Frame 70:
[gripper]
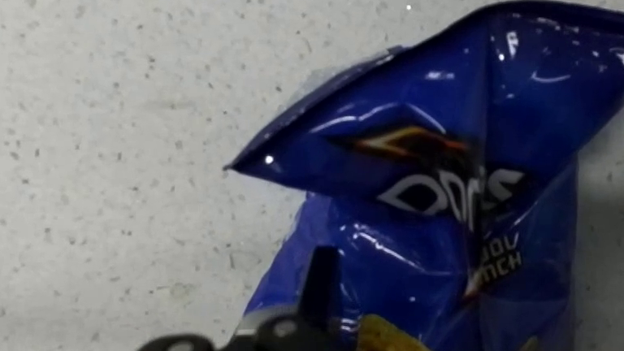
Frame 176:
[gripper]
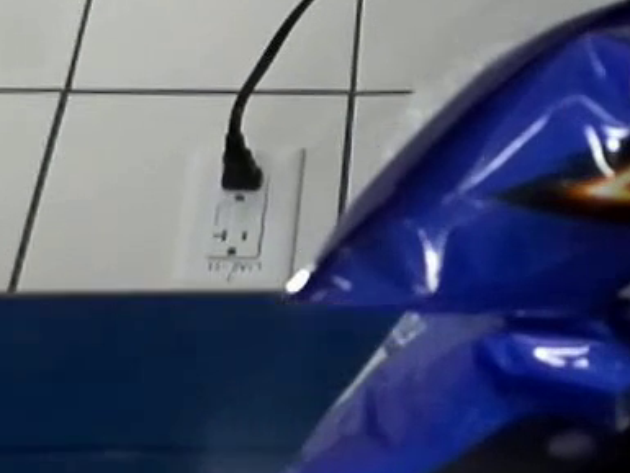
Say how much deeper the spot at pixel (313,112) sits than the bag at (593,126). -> 73.4 cm.
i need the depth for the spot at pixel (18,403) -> 34.7 cm.
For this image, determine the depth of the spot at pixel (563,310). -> 15.2 cm.
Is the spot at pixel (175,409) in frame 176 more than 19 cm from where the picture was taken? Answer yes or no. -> Yes.
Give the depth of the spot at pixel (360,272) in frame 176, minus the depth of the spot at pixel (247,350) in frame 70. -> 3.5 cm.
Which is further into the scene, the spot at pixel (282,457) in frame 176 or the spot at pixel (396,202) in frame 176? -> The spot at pixel (282,457) in frame 176.
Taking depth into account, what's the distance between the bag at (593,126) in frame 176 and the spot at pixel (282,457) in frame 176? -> 20.2 cm.
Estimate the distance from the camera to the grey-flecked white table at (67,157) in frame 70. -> 22.9 cm.
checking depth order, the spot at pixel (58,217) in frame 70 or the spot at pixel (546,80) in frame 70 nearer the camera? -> The spot at pixel (546,80) in frame 70.
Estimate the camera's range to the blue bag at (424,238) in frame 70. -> 16.3 cm.
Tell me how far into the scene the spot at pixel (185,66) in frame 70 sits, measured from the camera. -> 21.8 cm.
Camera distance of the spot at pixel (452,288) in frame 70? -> 15.8 cm.
